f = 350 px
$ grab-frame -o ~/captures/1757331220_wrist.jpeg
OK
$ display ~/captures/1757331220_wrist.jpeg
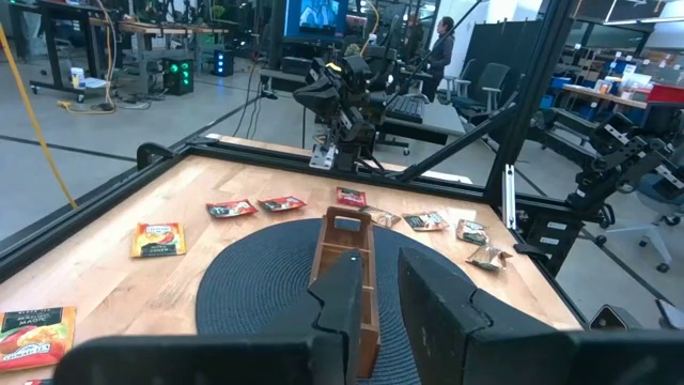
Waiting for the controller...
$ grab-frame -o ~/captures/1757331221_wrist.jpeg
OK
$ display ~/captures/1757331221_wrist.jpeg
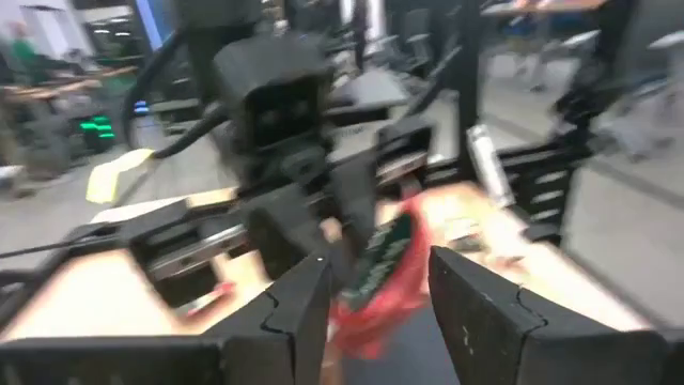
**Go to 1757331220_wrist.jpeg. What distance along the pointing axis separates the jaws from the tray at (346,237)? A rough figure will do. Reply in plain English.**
About 38 cm, forward only.

